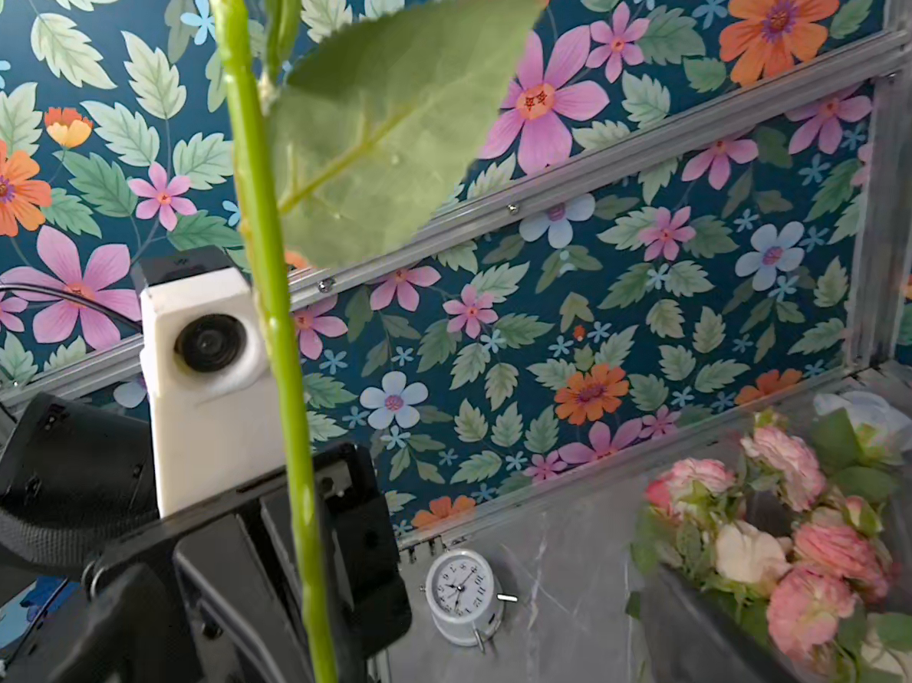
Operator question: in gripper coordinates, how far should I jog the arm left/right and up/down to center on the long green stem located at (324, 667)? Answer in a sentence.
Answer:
Move 0.014 metres to the left and 0.032 metres down.
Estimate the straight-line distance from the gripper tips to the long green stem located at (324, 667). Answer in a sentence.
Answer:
The gap is 0.035 metres.
